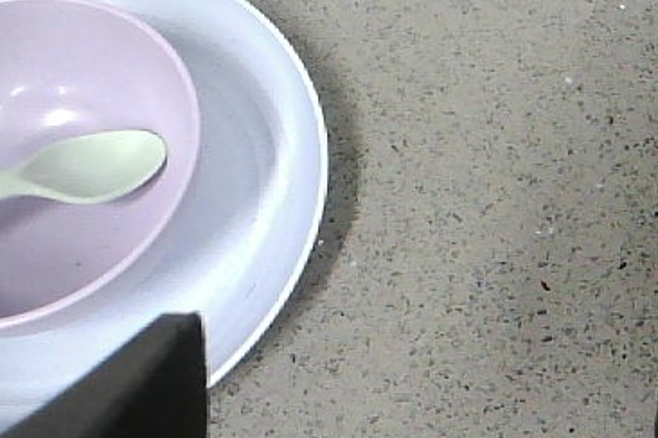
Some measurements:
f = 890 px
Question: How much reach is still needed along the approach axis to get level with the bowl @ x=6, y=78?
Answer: About 249 mm.

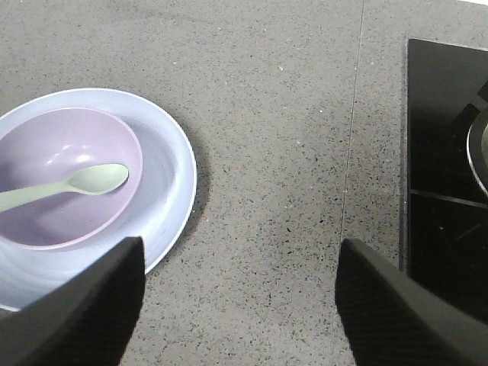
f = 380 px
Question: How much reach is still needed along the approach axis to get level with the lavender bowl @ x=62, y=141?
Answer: About 249 mm.

